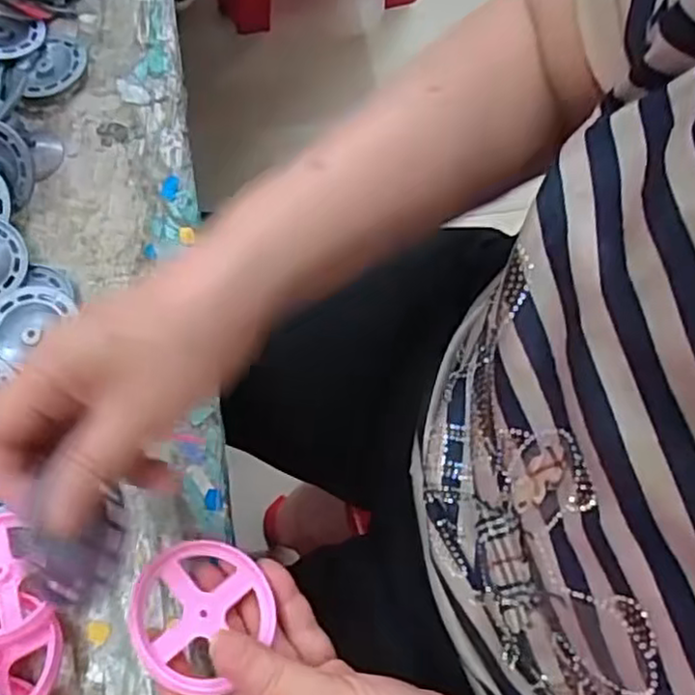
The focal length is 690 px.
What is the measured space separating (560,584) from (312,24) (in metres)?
1.271

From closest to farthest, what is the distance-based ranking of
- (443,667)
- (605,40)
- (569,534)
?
(569,534) → (605,40) → (443,667)

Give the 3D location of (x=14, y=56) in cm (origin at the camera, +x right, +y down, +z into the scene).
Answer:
(-22.6, -19.7, 43.7)

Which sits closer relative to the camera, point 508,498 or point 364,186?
point 508,498

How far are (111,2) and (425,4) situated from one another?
105.7cm

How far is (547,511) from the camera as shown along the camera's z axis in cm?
25.6

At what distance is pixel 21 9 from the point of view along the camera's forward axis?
0.452 metres

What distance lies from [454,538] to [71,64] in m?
0.385

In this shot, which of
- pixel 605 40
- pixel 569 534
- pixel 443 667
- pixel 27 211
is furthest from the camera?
pixel 27 211

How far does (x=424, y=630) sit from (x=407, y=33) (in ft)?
4.369

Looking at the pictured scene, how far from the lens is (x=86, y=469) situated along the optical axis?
24.3 centimetres

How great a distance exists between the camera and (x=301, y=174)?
0.922ft

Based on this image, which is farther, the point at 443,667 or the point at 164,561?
the point at 443,667

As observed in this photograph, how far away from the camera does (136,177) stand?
423 millimetres

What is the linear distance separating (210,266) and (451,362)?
0.154 meters

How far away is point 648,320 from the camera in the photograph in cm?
22.8

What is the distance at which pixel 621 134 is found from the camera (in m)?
0.247

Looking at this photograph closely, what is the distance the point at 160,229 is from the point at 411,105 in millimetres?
181

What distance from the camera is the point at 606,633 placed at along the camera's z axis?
0.781ft

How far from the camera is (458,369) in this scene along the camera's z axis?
0.351 metres

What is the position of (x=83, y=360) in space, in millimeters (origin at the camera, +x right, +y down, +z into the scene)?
(-96, 5, 235)

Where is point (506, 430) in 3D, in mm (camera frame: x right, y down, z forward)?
(57, 32, 269)
